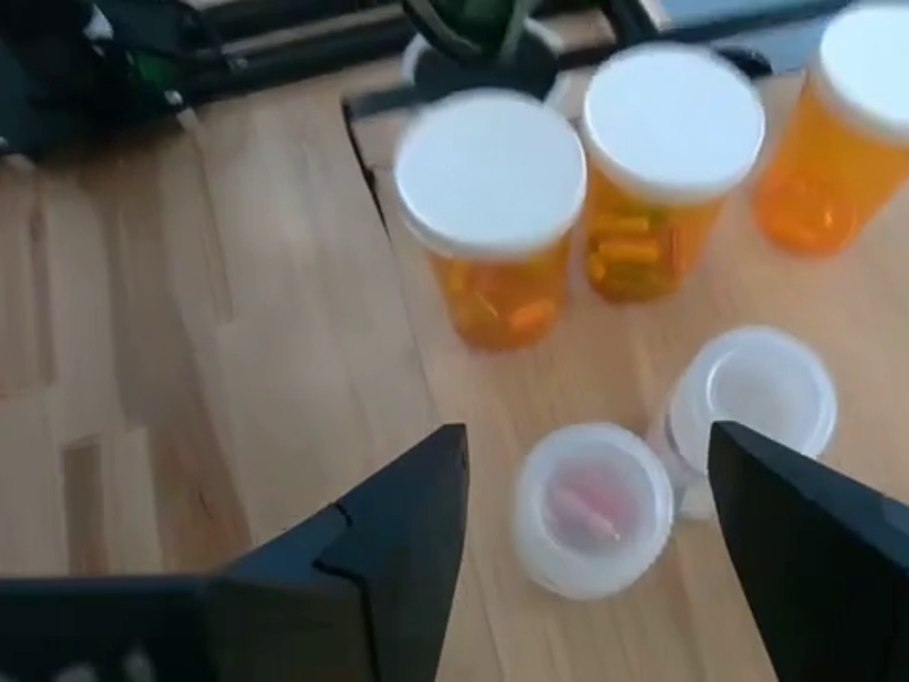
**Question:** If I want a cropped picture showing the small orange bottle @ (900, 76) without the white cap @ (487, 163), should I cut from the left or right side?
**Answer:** left

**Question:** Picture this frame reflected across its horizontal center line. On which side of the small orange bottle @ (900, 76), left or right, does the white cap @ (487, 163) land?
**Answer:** left

